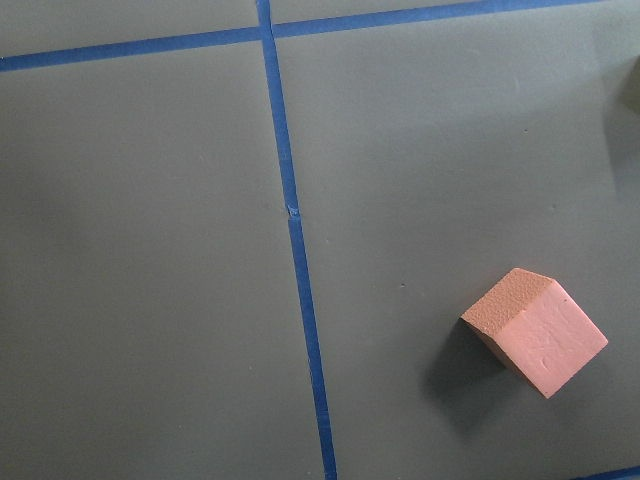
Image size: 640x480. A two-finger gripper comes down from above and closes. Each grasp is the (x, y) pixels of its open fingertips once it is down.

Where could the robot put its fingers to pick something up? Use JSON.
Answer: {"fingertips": [[487, 365], [568, 291]]}

